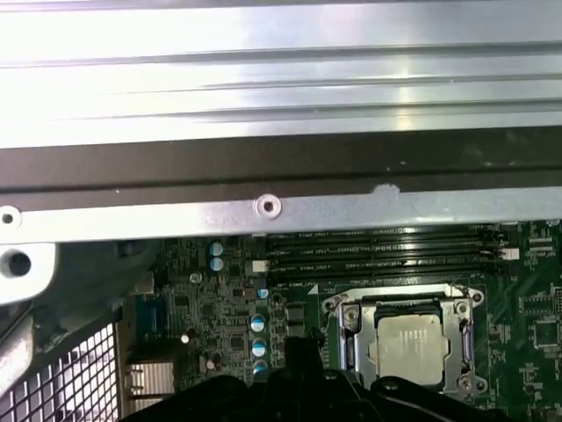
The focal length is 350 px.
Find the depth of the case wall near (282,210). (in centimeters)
6.7

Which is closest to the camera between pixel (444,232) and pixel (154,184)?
pixel (154,184)

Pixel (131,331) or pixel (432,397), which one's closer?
pixel (432,397)

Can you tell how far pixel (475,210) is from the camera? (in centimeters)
6.8

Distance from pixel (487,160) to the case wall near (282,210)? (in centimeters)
4.1

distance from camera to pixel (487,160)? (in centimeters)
6.7

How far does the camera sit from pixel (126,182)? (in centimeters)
6.6

